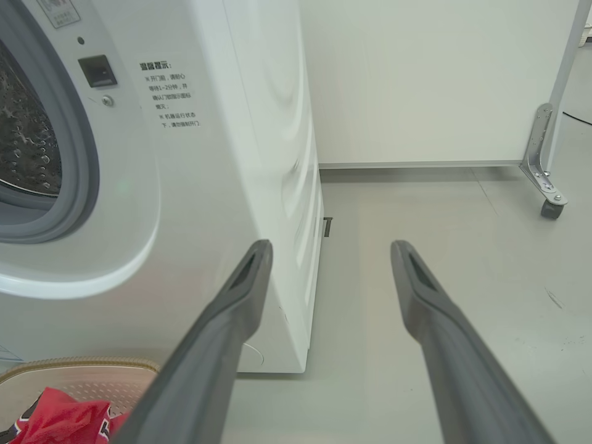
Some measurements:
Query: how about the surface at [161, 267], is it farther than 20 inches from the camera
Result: no
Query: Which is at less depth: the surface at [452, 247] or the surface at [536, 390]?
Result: That's the surface at [536, 390].
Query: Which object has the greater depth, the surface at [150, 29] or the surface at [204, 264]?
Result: It's the surface at [204, 264].
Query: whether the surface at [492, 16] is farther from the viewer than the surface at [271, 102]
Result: yes
